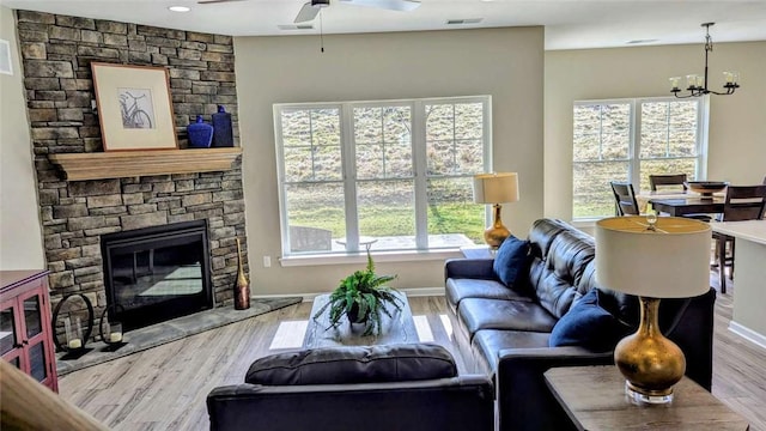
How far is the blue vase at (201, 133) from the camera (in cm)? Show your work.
Edges: (199, 115), (199, 148)
Real span ≈ 31.0 cm
Apparent span = 148 − 115 = 33 px
Focal length ≈ 550 px
Distance = focal length × real span / apparent span = 550 × 31.0 / 33 = 516.7 cm
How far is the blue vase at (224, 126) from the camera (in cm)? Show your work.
Edges: (221, 104), (222, 147)
Real span ≈ 41.0 cm
Apparent span = √((222 − 221)² + (147 − 104)²) = 43 px
Distance = focal length × real span / apparent span = 550 × 41.0 / 43 = 524.4 cm
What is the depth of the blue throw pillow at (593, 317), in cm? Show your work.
Edges: (597, 292), (549, 344)
Real span ≈ 32.6 cm
Apparent span = √((597 − 549)² + (344 − 292)²) = 71 px
Distance = focal length × real span / apparent span = 550 × 32.6 / 71 = 252.5 cm
